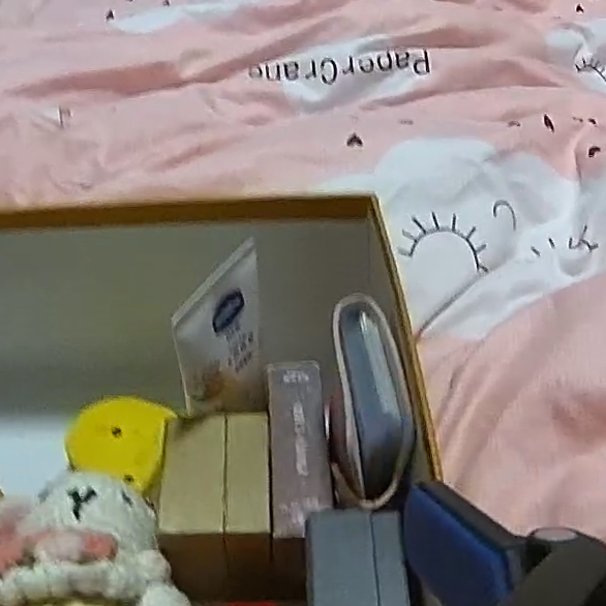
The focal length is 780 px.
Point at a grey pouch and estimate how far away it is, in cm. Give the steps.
Position in the image: (373, 395)
Edges: (337, 402), (412, 402)
Apparent span = 412 - 337 = 75 px
Physical span: about 2.6 cm
Distance = focal length * physical span / apparent span = 780 * 2.6 / 75 = 27.0 cm
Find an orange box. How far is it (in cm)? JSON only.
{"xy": [68, 214], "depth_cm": 34.3}
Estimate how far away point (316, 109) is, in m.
0.690
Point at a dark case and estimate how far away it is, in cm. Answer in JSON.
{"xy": [363, 592], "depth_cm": 23.6}
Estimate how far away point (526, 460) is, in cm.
28.0
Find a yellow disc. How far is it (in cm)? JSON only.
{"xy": [120, 436], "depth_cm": 36.8}
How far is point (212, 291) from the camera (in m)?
0.305
